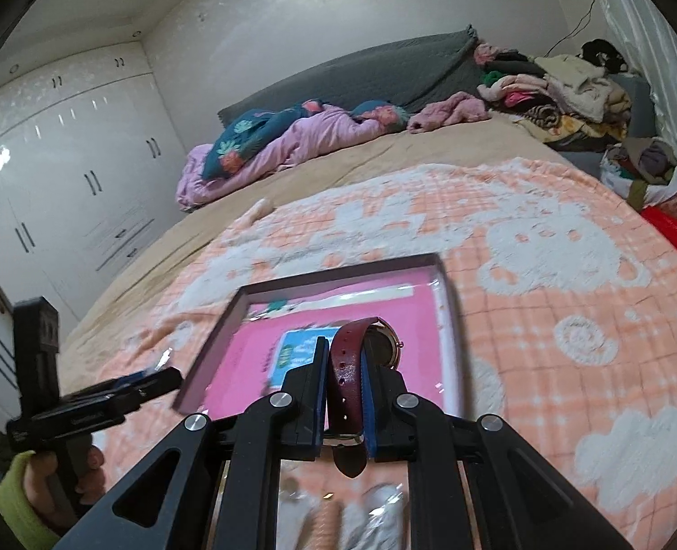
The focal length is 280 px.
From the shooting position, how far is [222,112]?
2.04m

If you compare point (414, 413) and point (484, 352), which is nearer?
point (414, 413)

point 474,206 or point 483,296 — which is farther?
point 474,206

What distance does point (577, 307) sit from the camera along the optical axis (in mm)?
215

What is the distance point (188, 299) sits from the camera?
21.60 inches

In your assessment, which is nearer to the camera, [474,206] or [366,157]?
[474,206]

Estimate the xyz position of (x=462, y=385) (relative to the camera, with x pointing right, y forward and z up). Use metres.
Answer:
(0.094, 0.182, -0.083)

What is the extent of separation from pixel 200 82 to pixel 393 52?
1825 mm

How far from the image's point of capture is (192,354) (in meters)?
0.38

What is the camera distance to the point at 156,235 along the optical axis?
2.16 m

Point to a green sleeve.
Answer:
(25, 492)

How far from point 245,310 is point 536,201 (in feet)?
1.79

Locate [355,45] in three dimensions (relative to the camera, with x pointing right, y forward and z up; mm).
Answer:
(122, 1573, 1753)

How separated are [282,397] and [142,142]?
2.98m

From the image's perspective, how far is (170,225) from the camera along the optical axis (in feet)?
7.57

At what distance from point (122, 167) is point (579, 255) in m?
2.90

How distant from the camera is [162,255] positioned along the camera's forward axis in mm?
1019

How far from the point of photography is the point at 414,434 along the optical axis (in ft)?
0.20
